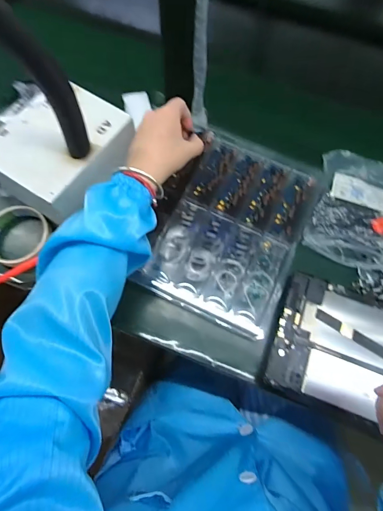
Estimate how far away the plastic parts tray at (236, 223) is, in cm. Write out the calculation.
Endpoints: (256, 144), (192, 312)
Actual size ≈ 25.9 cm
Size in pixels = √((256 − 192)² + (312 − 144)²) = 180 px
Focal length ≈ 320 px
Distance from the camera = focal length × actual size / size in pixels = 320 × 25.9 / 180 = 46.0 cm
